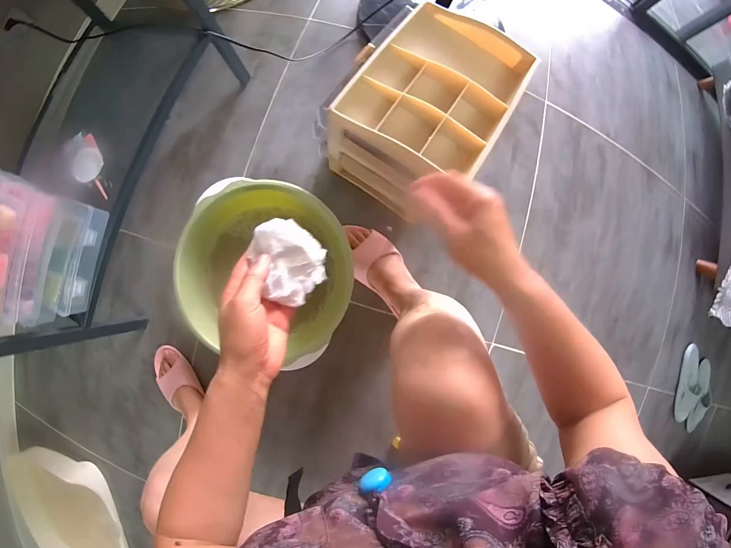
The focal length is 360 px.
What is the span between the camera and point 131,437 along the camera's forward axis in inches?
25.96

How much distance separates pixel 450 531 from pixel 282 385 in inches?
22.45

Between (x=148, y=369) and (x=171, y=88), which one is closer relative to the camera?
(x=171, y=88)

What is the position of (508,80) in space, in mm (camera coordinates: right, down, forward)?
(224, -298, 470)

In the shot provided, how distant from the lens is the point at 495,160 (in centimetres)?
72.5

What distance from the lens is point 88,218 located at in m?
0.411

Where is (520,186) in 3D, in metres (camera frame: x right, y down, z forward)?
(0.341, -0.192, 0.729)

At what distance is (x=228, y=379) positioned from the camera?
0.269 meters

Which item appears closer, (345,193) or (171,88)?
(171,88)

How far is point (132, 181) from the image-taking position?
474 millimetres

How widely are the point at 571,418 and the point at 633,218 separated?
2.460ft

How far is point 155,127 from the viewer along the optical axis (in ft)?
1.535

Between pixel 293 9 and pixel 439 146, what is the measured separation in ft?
1.837

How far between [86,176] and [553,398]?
0.679 m

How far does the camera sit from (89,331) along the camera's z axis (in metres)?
0.487

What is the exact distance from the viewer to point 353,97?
0.435 metres

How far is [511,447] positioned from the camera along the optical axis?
32.4 centimetres

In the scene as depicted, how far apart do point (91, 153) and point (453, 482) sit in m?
0.642

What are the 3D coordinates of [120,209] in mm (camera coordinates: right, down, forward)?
(-388, -106, 474)

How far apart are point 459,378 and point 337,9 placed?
0.804 meters
